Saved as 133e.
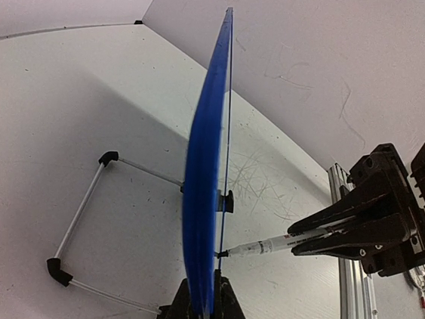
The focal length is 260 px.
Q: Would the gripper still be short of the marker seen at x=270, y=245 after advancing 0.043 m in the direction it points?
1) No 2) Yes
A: 2
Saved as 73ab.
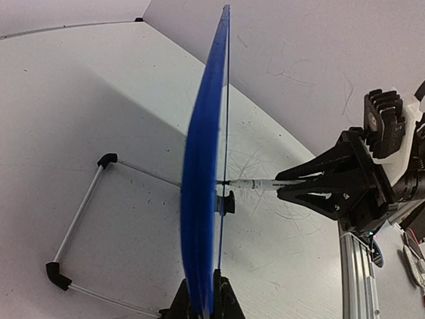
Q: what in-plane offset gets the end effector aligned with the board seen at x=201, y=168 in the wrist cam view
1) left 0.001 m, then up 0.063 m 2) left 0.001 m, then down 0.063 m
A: 1
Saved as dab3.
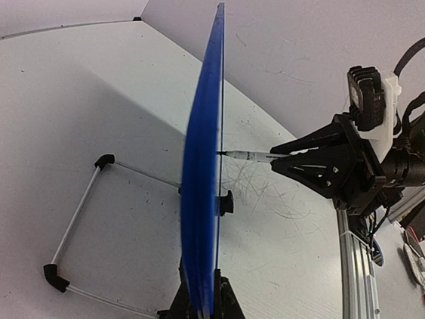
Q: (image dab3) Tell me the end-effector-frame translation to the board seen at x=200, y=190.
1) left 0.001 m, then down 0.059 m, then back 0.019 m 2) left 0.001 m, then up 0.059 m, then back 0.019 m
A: 2
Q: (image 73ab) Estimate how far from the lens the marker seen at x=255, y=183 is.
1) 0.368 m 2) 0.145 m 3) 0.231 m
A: 3
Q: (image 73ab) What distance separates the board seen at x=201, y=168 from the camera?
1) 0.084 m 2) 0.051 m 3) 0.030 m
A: 2
